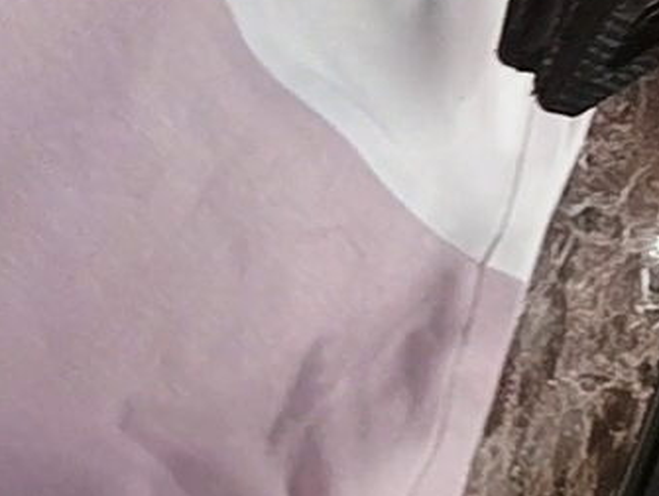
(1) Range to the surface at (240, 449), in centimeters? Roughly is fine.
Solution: 14 cm
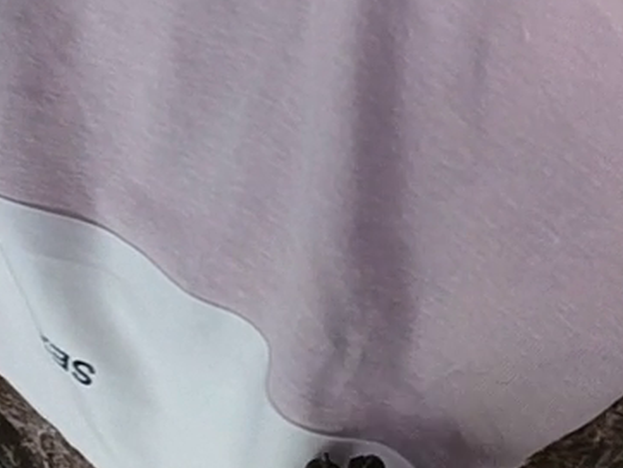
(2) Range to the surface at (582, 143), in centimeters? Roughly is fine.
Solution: 8 cm
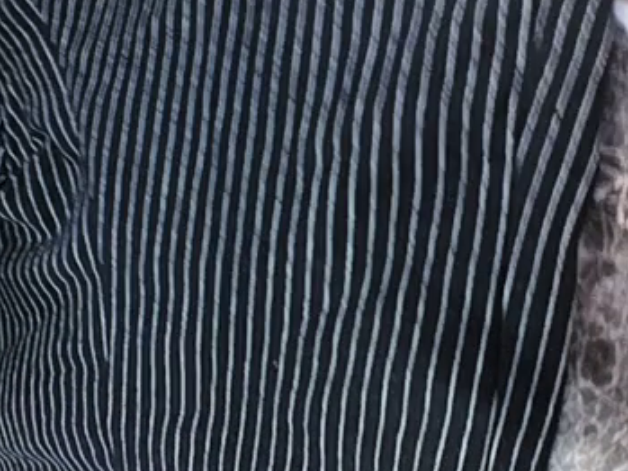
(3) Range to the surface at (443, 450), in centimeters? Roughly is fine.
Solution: 14 cm
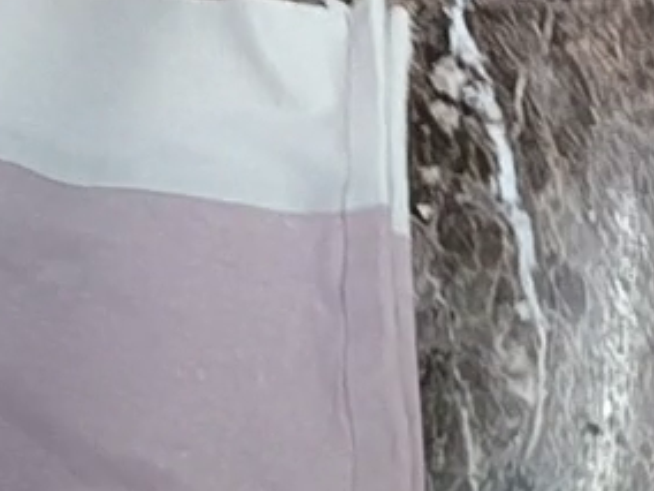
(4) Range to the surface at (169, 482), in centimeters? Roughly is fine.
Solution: 19 cm
